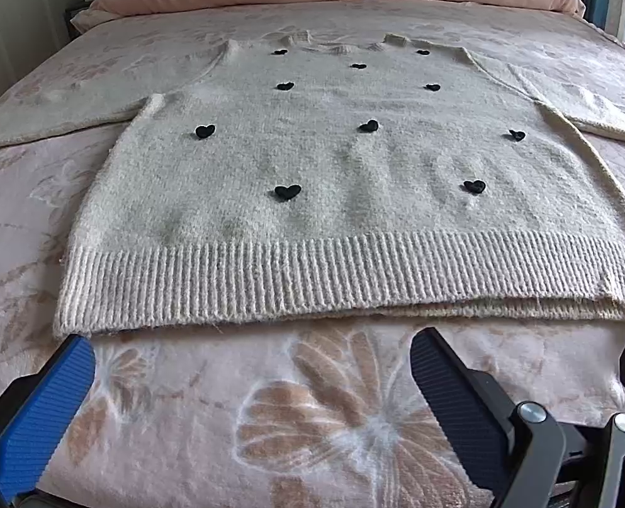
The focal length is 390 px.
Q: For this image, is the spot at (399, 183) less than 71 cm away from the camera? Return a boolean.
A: True
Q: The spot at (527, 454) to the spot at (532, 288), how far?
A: 18.6 cm.
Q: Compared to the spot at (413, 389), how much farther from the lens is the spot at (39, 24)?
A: 101.6 cm.
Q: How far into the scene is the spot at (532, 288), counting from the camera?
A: 21.8 cm.
